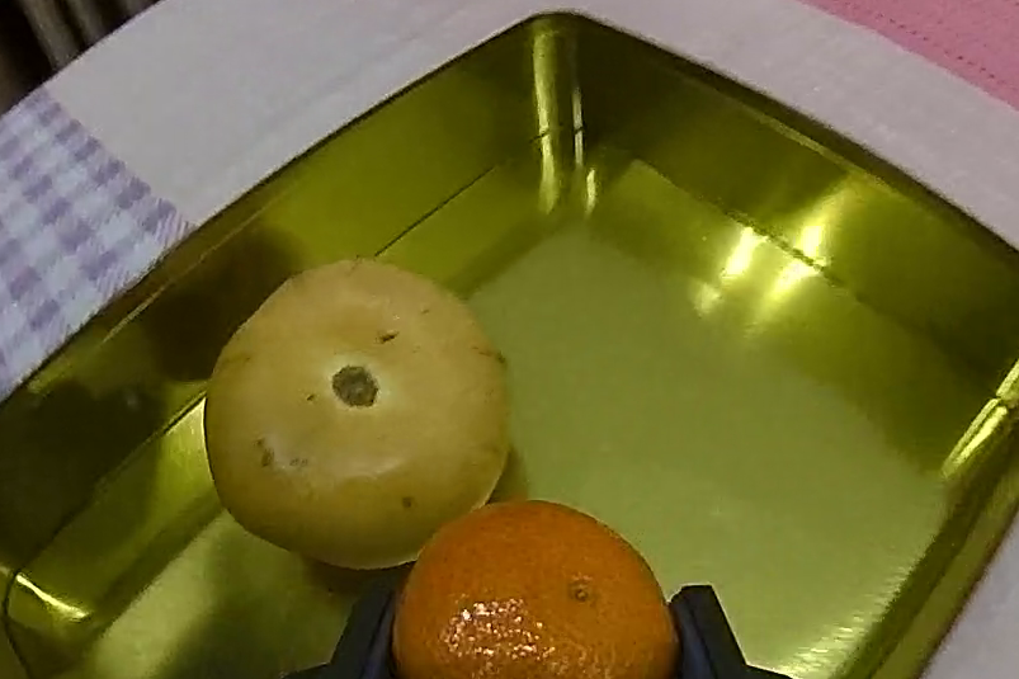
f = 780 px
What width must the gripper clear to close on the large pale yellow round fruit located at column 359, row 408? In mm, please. The physical width of the large pale yellow round fruit located at column 359, row 408 comes out to 62 millimetres.
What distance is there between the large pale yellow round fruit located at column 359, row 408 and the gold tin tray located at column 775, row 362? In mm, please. In the real scene, the large pale yellow round fruit located at column 359, row 408 and the gold tin tray located at column 775, row 362 are separated by 109 millimetres, point to point.
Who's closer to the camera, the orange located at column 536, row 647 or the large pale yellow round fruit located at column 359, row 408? In the comparison between the orange located at column 536, row 647 and the large pale yellow round fruit located at column 359, row 408, the closer to the camera is the orange.
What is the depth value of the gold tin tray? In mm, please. The camera's distance to the gold tin tray comes out to 198 millimetres.
